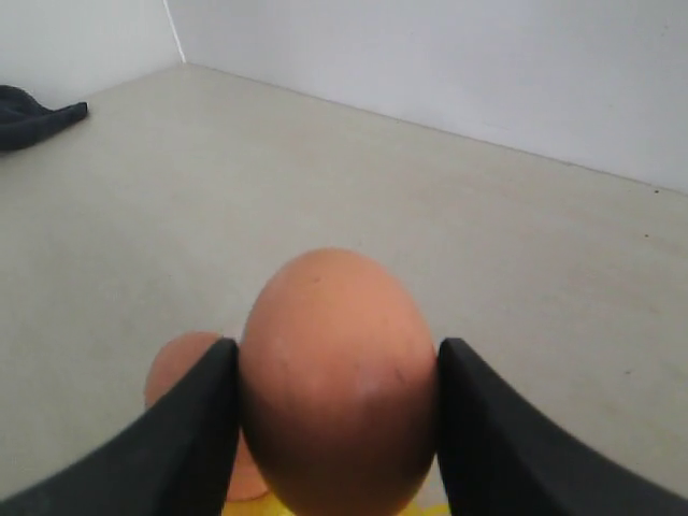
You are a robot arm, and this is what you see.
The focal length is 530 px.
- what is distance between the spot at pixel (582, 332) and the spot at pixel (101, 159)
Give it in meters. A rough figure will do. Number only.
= 0.47
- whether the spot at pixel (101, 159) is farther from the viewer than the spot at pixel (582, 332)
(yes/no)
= yes
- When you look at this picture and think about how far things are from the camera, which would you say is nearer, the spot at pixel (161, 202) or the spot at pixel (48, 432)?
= spot at pixel (48, 432)
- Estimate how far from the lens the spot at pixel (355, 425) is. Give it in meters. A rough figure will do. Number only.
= 0.09
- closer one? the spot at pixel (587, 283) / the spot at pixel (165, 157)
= spot at pixel (587, 283)
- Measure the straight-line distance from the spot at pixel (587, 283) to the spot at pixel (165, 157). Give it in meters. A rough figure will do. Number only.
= 0.39
